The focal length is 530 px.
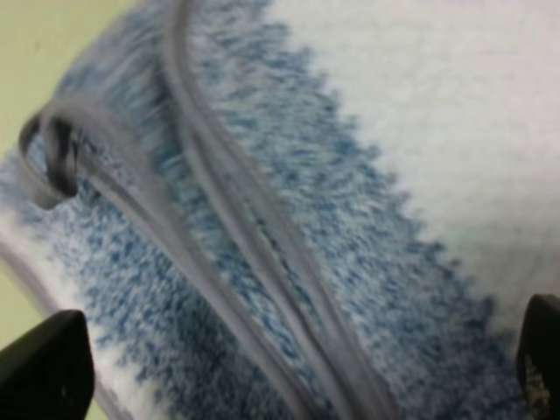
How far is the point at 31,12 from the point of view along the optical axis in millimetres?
208

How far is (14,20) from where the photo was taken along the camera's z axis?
20.7 cm

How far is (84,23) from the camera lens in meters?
0.209

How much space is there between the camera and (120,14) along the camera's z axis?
0.209m

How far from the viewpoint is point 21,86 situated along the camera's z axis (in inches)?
8.17

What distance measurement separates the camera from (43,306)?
7.93 inches

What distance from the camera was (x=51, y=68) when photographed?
20.8 cm

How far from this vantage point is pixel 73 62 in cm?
20.8

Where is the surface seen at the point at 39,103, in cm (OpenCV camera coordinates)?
(-9.2, -4.0, 20.8)

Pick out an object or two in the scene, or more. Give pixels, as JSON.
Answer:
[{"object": "narrow grey stitched binding", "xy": [255, 227]}, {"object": "small grey loop tag", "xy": [52, 157]}]

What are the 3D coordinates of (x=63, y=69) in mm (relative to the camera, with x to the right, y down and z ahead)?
(-83, -53, 208)
